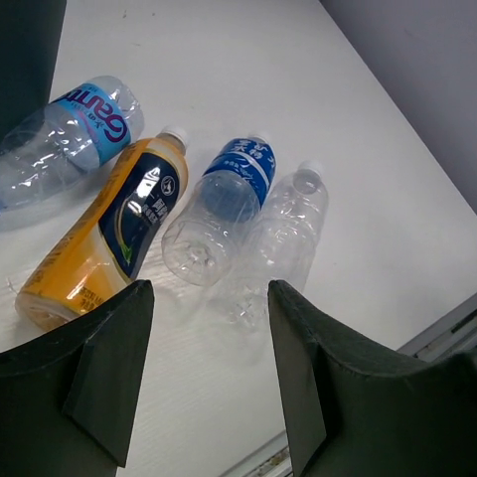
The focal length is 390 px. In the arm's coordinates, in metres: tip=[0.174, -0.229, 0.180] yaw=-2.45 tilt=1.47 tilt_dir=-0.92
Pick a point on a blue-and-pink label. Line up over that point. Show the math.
Blue-and-pink label: pixel (94, 109)
Where the gripper would land: (120, 383)
Offset right in the image ≈ -0.061 m
Offset up in the image ≈ 0.190 m
Image right, in the arm's axes = (cos(yaw), sin(yaw)) = (cos(-2.45), sin(-2.45)) = (-0.770, -0.638)
Image up, in the arm's axes = (-sin(yaw), cos(yaw)) = (0.638, -0.770)
Move = offset right × image right + offset up × image up = -0.061 × (-0.770, -0.638) + 0.190 × (0.638, -0.770) = (0.168, -0.107) m
Goal = tip + move = (0.174, -0.229) + (0.168, -0.107) = (0.342, -0.336) m
Distance to move = √(0.168² + (-0.107)²) = 0.199 m
Lined up to begin with (within 0.02 m)? 0.199 ≥ 0.02, so no
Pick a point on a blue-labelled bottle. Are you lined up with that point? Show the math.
Blue-labelled bottle: pixel (83, 128)
Where the gripper would land: (120, 383)
Offset right in the image ≈ -0.066 m
Offset up in the image ≈ 0.173 m
Image right, in the arm's axes = (cos(yaw), sin(yaw)) = (cos(-2.45), sin(-2.45)) = (-0.770, -0.638)
Image up, in the arm's axes = (-sin(yaw), cos(yaw)) = (0.638, -0.770)
Move = offset right × image right + offset up × image up = -0.066 × (-0.770, -0.638) + 0.173 × (0.638, -0.770) = (0.161, -0.091) m
Goal = tip + move = (0.174, -0.229) + (0.161, -0.091) = (0.335, -0.320) m
Distance to move = √(0.161² + (-0.091)²) = 0.185 m
Lined up (within 0.02 m)? 0.185 ≥ 0.02, so no
